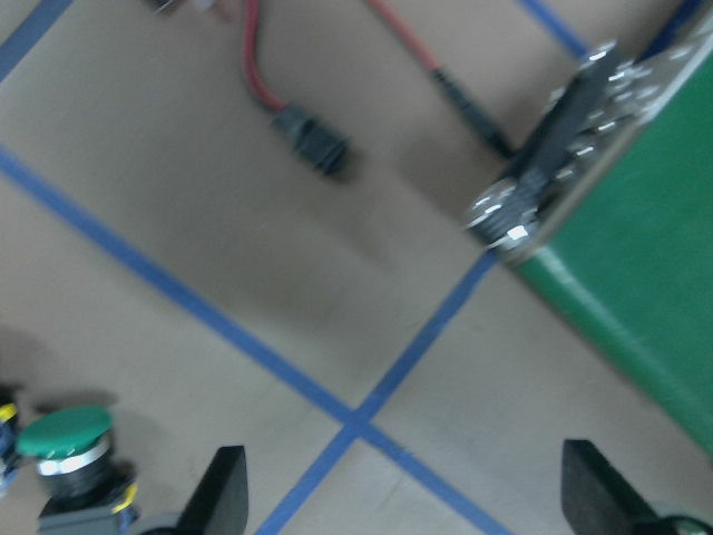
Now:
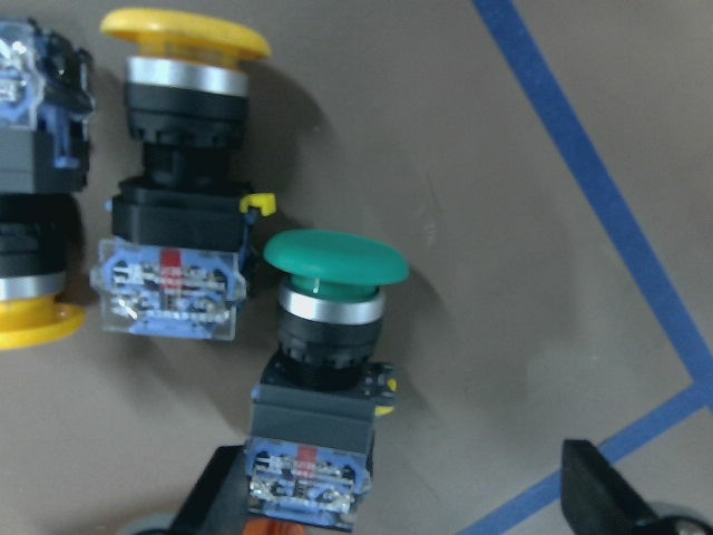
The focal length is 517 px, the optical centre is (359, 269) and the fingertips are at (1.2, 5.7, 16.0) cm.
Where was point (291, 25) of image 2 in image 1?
out of view
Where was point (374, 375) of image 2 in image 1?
[118, 485]
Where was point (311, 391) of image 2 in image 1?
[73, 511]
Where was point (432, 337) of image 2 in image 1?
[161, 447]
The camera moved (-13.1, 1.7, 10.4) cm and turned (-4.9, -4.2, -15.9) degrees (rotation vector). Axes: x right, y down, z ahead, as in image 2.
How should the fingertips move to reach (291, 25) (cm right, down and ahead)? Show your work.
Match in image 1: out of view, so can't triangulate
Depth by eye ≈ 14.6 cm
Right of the camera = (x - centre x) × depth / focal length = (291 - 359) × 14.6 / 517 = -1.9 cm
Down from the camera = (y - centre y) × depth / focal length = (25 - 269) × 14.6 / 517 = -6.9 cm
Offset = (right, down, depth) - fingertips = (-1.9, -6.9, 14.6) - (1.2, 5.7, 16.0) = (-3.1, -12.6, -1.4) cm
If I closed now, would that point be between the fingertips? no
